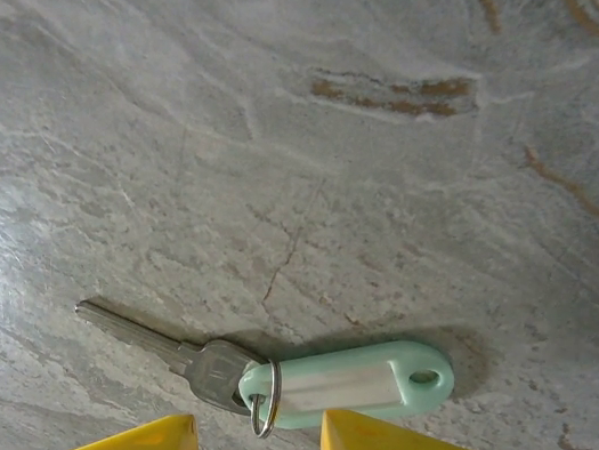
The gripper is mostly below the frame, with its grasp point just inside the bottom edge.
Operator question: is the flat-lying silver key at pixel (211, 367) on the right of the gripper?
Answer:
no
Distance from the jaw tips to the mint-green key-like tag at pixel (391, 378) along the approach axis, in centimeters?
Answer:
Around 0.7 centimeters to go.
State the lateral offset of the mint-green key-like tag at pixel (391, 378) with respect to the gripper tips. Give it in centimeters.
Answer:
Estimate: 2.9 centimeters to the right.
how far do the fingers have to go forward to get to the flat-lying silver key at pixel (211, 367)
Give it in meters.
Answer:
Looks like 0.019 meters.
